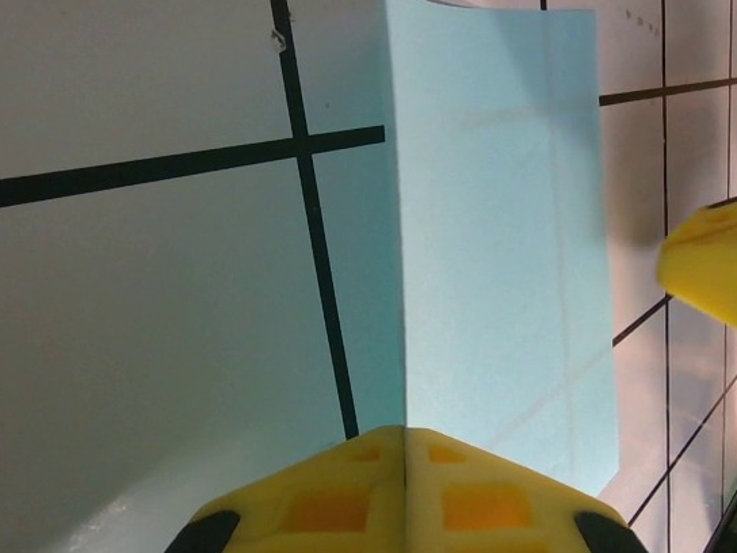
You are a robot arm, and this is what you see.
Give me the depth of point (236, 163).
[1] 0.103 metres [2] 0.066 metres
[1] 0.103 metres
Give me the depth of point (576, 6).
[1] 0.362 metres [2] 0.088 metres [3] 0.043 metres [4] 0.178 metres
[4] 0.178 metres
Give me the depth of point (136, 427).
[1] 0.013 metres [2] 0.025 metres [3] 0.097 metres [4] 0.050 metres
[3] 0.097 metres
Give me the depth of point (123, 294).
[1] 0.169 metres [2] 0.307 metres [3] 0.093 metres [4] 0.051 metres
[3] 0.093 metres
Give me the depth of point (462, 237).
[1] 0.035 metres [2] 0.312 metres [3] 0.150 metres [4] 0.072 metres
[3] 0.150 metres
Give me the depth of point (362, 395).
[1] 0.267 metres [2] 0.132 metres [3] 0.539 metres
[2] 0.132 metres
